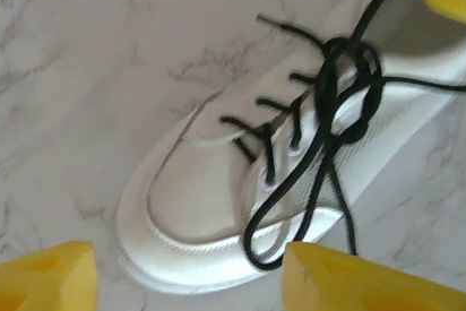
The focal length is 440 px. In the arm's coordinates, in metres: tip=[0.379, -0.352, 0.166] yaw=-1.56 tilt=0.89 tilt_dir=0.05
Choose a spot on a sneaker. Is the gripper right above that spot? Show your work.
Sneaker: pixel (187, 225)
Spot straight below the gripper: (202, 284)
Offset right in the image ≈ -0.006 m
Offset up in the image ≈ 0.024 m
Image right, in the arm's axes = (cos(yaw), sin(yaw)) = (cos(-1.56), sin(-1.56)) = (0.011, -1.000)
Image up, in the arm's axes = (-sin(yaw), cos(yaw)) = (1.000, 0.011)
Move = offset right · image right + offset up · image up = -0.006 · (0.011, -1.000) + 0.024 · (1.000, 0.011) = (0.024, 0.006) m
Target = tip + move = (0.379, -0.352) + (0.024, 0.006) = (0.403, -0.346) m
Distance to move = √(0.024² + 0.006²) = 0.025 m
Lined up (within 0.02 m)? 0.025 ≥ 0.02, so no
